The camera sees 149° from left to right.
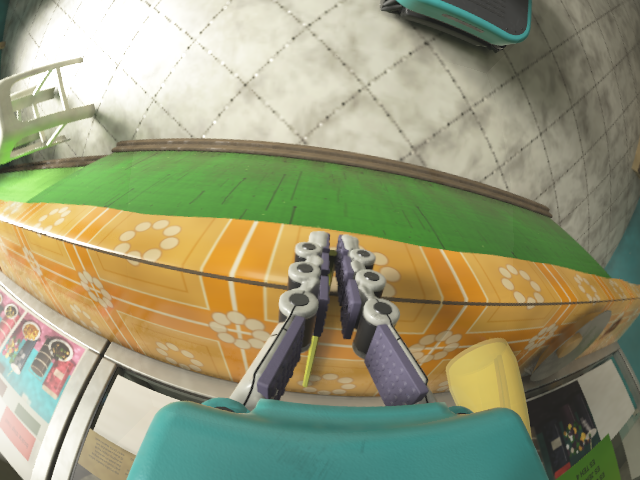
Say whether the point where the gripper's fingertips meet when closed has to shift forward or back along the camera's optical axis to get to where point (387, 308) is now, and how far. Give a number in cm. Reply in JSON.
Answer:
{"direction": "back", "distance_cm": 5.8}

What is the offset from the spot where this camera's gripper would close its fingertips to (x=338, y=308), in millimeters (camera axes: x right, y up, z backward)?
(7, -41, -41)

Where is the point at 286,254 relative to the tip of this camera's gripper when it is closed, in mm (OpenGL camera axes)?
(-36, 0, -59)

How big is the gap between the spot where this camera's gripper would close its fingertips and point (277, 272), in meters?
0.059

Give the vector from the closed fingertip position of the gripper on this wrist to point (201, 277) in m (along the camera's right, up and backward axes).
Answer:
(-0.102, -0.017, -0.030)

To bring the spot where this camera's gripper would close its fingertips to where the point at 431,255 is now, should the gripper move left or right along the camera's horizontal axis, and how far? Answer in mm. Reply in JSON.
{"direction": "right", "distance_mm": 108}

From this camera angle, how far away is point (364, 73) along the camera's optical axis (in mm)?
706

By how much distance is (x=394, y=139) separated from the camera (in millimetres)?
832

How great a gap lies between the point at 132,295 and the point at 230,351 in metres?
0.124

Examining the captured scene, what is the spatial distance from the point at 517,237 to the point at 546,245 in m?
0.142

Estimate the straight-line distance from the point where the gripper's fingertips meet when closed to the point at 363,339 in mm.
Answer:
64

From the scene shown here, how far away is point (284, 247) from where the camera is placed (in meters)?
0.215

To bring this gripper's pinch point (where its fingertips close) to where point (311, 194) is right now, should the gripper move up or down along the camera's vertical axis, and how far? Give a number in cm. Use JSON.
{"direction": "up", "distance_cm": 10.8}

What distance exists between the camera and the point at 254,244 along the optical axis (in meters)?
0.213

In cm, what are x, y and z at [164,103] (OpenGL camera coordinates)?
(-63.2, 55.5, -75.5)

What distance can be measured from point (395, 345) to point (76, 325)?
0.515m

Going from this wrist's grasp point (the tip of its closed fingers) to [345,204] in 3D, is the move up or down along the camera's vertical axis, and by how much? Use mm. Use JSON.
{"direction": "up", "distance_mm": 84}

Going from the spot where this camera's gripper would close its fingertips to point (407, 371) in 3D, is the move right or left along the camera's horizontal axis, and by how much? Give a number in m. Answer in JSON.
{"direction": "right", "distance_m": 0.019}

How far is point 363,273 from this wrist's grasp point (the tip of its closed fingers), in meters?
0.036

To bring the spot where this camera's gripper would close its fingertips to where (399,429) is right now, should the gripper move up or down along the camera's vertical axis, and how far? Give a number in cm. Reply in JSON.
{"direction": "down", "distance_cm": 2.3}
